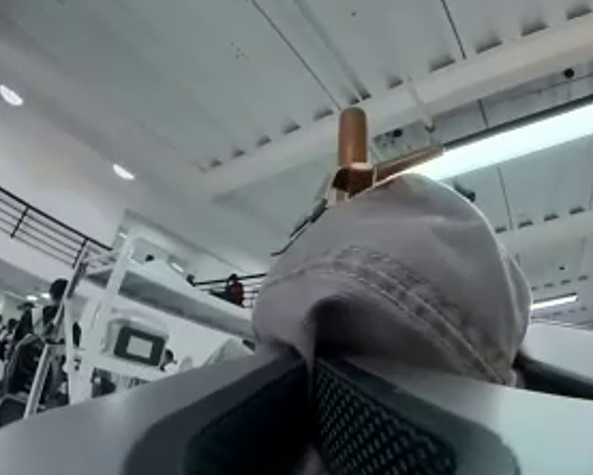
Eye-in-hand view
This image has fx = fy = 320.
Input: What's the depth of the surface at column 1, row 191 in this frame? (in metres)
Output: 4.79 meters
Input: how far away is the surface at column 536, row 274 from the camera in this shot
(in metres)
Output: 3.67 meters
Input: Range to the surface at column 78, row 170? (in metres)
Output: 5.95 meters
Input: Which is at a greater distance from the camera, the surface at column 39, row 148 or the surface at column 358, row 65?
Output: The surface at column 39, row 148
Input: Where along the depth axis is the surface at column 260, row 221, counting from the camera? (in metres)
Output: 2.97 meters
Input: Camera-to-surface at column 512, row 20 range? (in metres)
Output: 1.10 meters
Input: Measure the surface at column 260, row 221 to the surface at column 536, row 274, straight line. (in metres)
Output: 3.57 meters
